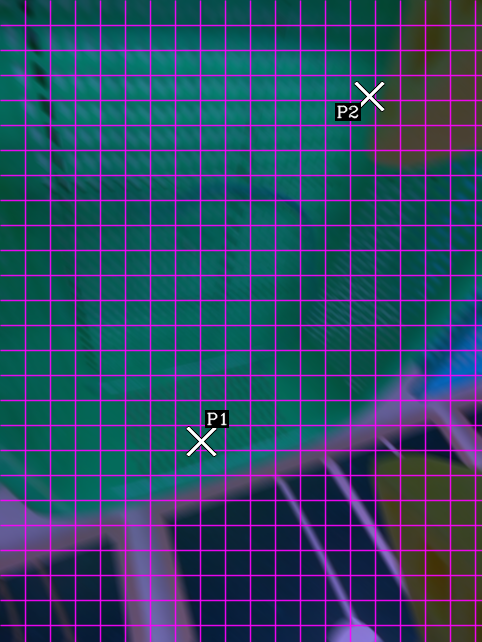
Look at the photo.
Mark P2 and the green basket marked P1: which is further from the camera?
the green basket marked P1

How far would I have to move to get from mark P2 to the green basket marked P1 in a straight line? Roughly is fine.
275 mm

